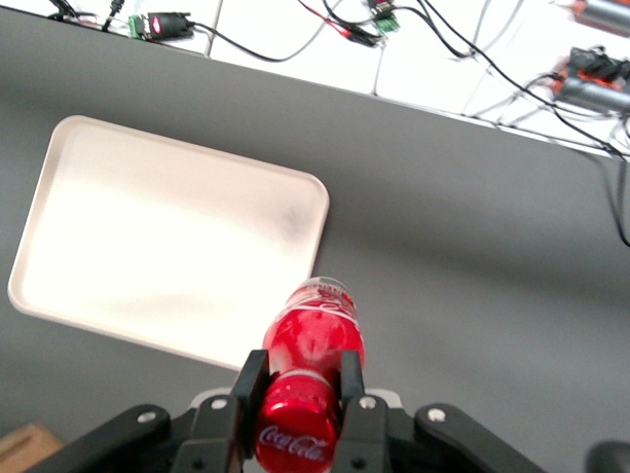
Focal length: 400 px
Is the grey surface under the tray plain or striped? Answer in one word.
Plain

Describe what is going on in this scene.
A black gripper is holding a red Coca-Cola bottle above a grey surface. A pale rectangular tray with rounded corners lies beside it. Cables and electronic parts are spread over a white tiled area at the top.

Give me the range from the camera to the spot at pixel 239,219. (Unit: mm) A rough figure will do.
533mm.

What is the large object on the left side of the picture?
It is a pale rectangular tray with rounded corners.

So is the spot at pixel 455,300 further from the camera than 250mm, would you say? (Y/N)
Y.

Which is more close to camera, the spot at pixel 294,390 or the bottle seen at 317,350?
The spot at pixel 294,390.

